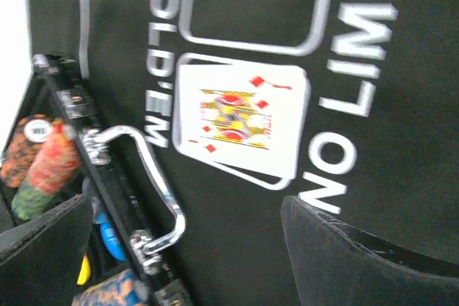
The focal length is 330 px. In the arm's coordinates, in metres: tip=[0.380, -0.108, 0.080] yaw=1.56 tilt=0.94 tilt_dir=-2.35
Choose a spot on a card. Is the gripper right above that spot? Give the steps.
Card: pixel (242, 100)
Spot straight below the gripper: (270, 168)
Gap right in the image ≈ -0.021 m
Gap up in the image ≈ 0.039 m
Image right, in the arm's axes = (cos(yaw), sin(yaw)) = (cos(1.56), sin(1.56)) = (0.011, 1.000)
Image up, in the arm's axes = (-sin(yaw), cos(yaw)) = (-1.000, 0.011)
Move = gap right × image right + gap up × image up = -0.021 × (0.011, 1.000) + 0.039 × (-1.000, 0.011) = (-0.039, -0.021) m
Target = tip + move = (0.380, -0.108) + (-0.039, -0.021) = (0.341, -0.129) m
Length of the move = √((-0.039)² + (-0.021)²) = 0.044 m
Lined up (within 0.02 m)? 0.044 ≥ 0.02, so no
